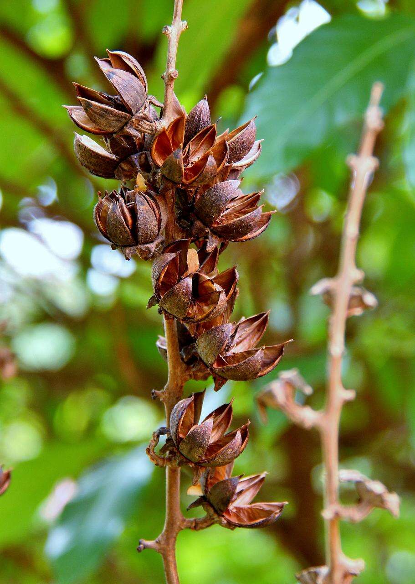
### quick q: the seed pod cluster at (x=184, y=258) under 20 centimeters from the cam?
no

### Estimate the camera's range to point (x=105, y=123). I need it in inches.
Roughly 10.0 inches.

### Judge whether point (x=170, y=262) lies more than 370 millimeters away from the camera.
no

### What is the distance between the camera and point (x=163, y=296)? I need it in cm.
It's roughly 24.3 centimeters from the lens.

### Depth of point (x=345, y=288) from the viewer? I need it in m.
0.354 meters or so.

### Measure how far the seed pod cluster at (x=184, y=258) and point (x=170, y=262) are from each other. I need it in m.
I'd say 0.007 meters.

